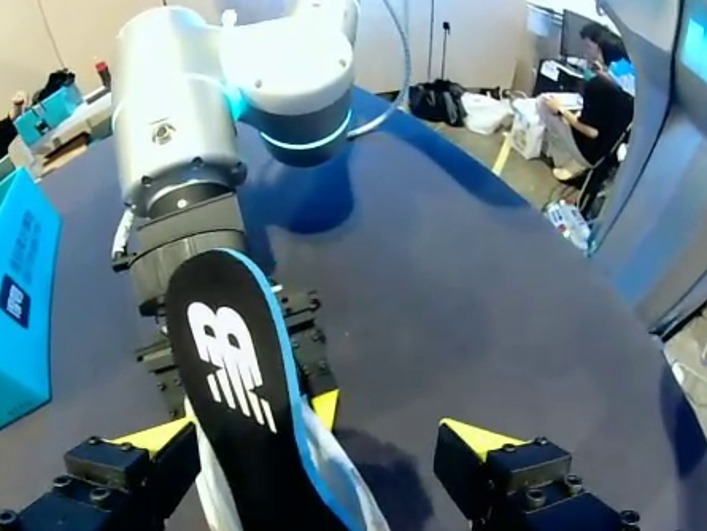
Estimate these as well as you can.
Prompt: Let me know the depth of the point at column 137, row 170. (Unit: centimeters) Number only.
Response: 17.7

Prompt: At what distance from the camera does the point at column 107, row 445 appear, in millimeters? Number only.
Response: 61

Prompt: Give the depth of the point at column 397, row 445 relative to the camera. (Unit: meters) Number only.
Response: 0.234

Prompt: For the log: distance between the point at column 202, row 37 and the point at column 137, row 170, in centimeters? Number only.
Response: 13.2

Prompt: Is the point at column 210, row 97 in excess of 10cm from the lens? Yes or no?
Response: Yes

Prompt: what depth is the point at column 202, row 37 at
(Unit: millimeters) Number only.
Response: 208

